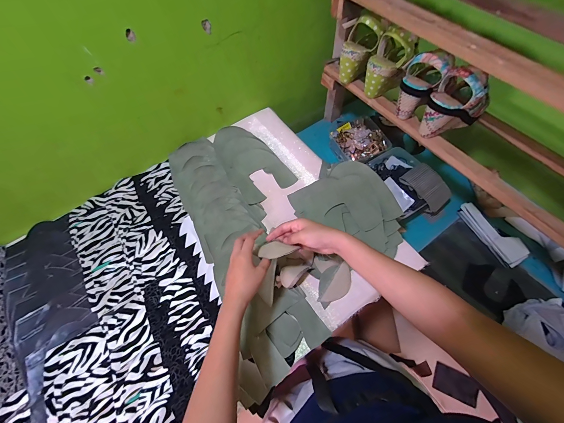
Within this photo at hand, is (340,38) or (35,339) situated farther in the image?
(340,38)

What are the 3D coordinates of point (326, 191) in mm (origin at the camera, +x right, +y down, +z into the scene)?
(103, -46, 579)

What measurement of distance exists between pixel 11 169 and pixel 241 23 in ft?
1.930

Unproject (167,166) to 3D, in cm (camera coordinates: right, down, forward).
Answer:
(-32.0, -12.6, 70.9)

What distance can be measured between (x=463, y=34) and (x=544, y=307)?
0.631 meters

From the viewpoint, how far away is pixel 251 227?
61.4 centimetres

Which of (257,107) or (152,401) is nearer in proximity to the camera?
(152,401)

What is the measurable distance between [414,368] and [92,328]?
1202mm

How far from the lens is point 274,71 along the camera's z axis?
740 mm

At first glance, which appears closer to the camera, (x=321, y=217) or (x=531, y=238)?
(x=321, y=217)

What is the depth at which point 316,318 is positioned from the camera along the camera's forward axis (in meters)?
0.518

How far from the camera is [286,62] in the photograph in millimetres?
736

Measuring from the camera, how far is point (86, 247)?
0.597m

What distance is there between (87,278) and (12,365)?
0.192m

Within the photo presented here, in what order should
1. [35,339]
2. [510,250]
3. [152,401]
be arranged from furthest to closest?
[510,250] > [35,339] > [152,401]

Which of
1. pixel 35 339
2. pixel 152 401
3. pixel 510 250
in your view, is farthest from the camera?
pixel 510 250

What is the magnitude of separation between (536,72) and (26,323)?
3.314ft

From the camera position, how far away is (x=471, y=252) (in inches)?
30.39

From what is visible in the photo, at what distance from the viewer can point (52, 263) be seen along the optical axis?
0.577 metres

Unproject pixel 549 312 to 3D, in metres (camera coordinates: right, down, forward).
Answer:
(0.620, 0.234, 0.587)

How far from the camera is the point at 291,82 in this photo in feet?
2.630

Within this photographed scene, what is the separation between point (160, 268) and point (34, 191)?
34.4cm

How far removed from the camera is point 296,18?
65.9 centimetres
